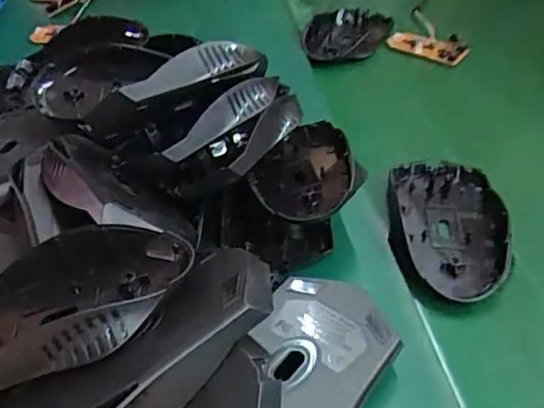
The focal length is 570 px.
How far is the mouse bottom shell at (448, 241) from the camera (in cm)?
33.1
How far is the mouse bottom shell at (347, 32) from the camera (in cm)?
52.3
